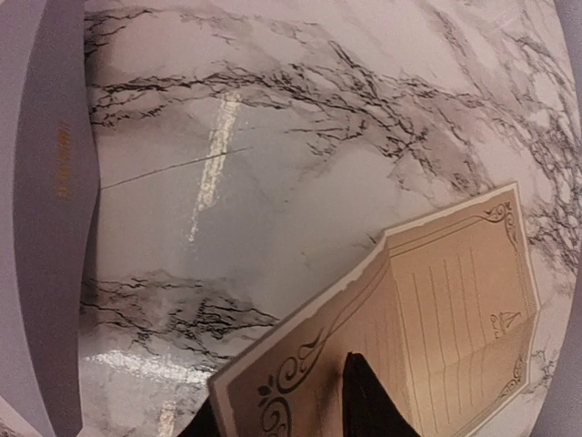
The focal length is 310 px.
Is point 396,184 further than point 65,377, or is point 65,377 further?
point 396,184

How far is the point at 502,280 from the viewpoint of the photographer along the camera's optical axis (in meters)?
0.181

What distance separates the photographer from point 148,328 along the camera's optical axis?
0.135 m

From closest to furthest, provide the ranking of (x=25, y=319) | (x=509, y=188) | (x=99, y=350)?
(x=25, y=319) → (x=99, y=350) → (x=509, y=188)

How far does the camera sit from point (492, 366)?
179mm

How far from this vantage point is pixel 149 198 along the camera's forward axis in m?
0.138

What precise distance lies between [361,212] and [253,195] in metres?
0.057

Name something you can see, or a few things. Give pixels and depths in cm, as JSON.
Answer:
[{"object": "printed letter", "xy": [456, 291], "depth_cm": 17.0}]

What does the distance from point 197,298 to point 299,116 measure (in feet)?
0.337

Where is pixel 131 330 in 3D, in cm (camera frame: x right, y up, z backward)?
(-7.3, -5.5, -13.3)

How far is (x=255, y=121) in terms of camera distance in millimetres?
149

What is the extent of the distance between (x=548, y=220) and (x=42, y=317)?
0.331 metres

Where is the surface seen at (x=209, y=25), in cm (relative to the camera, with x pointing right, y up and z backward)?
(-4.0, 10.3, -14.6)

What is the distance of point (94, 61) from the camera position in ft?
0.433

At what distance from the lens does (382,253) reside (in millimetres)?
161

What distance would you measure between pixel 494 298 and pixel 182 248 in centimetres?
20.2

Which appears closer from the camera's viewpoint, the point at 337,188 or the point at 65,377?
the point at 65,377

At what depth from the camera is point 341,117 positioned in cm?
15.9
